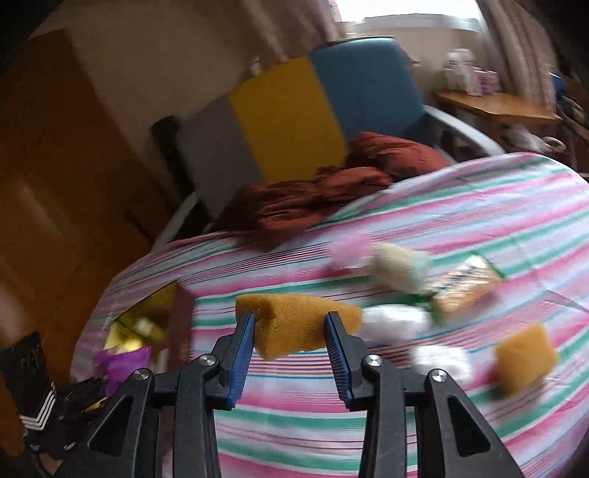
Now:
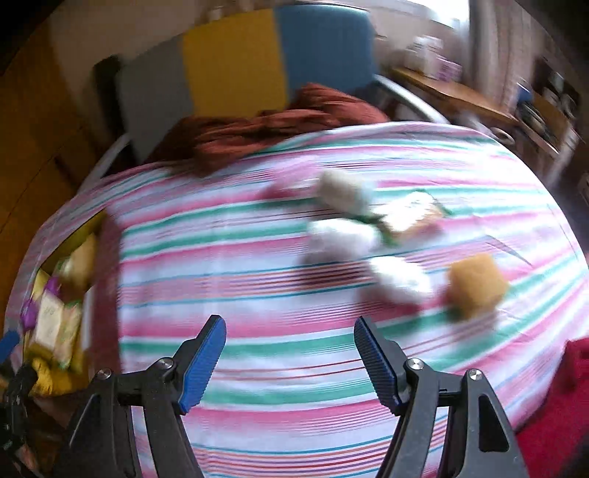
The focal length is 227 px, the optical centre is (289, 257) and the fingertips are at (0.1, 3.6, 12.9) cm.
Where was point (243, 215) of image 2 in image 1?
[304, 294]
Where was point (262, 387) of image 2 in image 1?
[302, 453]
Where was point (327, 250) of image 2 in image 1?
[377, 339]
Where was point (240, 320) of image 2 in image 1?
[293, 396]
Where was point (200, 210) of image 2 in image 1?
[264, 288]
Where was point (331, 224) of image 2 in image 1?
[383, 312]
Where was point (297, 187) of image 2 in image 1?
[353, 267]
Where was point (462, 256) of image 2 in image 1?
[514, 325]
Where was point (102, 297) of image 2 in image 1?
[175, 358]
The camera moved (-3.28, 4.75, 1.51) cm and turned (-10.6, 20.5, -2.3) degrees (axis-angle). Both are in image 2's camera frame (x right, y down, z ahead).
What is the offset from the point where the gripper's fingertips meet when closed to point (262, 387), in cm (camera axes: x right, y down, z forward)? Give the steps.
In image 1: (302, 453)
Lens distortion: too large to triangulate
Depth by eye: about 17.1 cm
Right of the camera: about -2.3 cm
Down from the camera: about 11.2 cm
From the fingertips = (right, down, depth) - fingertips = (-2.3, 11.2, 17.1) - (0.1, 3.6, 12.9) = (-2.4, 7.6, 4.2) cm
Is that point where the fingertips would close? no
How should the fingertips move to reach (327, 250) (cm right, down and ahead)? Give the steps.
In image 1: (377, 339)
Lens distortion: too large to triangulate
Depth by eye: about 21.6 cm
Right of the camera = (x - centre x) * depth / focal length = (327 - 289) * 21.6 / 227 = 3.6 cm
Down from the camera = (y - centre y) * depth / focal length = (250 - 257) * 21.6 / 227 = -0.7 cm
From the fingertips = (right, down, depth) - fingertips = (3.6, -0.7, 21.6) - (0.1, 3.6, 12.9) = (3.5, -4.3, 8.7) cm
Is that point where the fingertips would close? no
